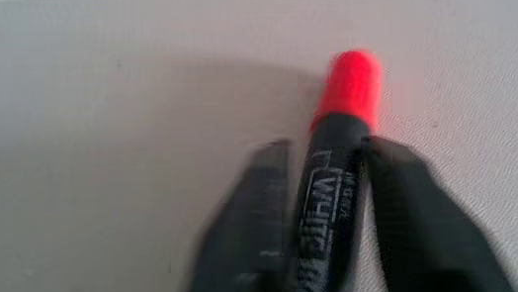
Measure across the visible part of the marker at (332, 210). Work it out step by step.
Actual span ~ 1.5 cm
Edge pixels: (296, 205), (361, 214)
Span in the image = sqrt((361 - 296)**2 + (214 - 205)**2) = 66 px
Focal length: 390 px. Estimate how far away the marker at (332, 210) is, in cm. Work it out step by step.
Distance = focal length * actual span / span in the image = 390 * 1.5 / 66 = 8.9 cm
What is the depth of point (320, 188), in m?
0.09
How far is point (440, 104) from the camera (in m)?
0.13
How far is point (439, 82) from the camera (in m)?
0.14
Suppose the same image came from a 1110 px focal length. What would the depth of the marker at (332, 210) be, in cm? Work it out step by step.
Distance = focal length * actual span / span in the image = 1110 * 1.5 / 66 = 25.2 cm
